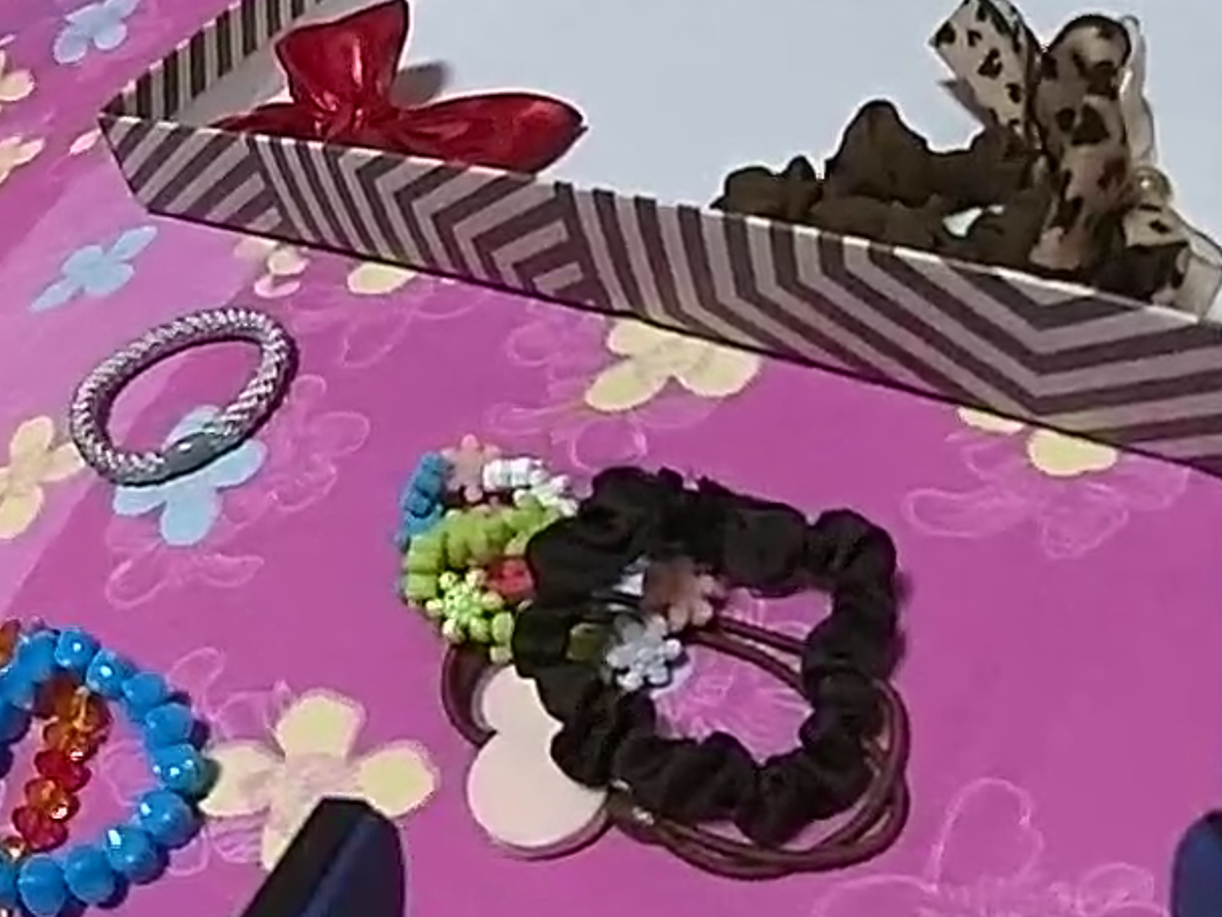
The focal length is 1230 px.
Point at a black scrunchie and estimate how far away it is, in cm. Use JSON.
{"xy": [758, 547], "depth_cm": 21.1}
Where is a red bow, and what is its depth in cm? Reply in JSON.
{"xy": [334, 59], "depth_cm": 33.4}
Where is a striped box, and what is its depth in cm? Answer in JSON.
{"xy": [1028, 348], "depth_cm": 22.1}
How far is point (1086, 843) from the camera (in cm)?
17.9
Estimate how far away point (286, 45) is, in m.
0.341
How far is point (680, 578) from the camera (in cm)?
21.0
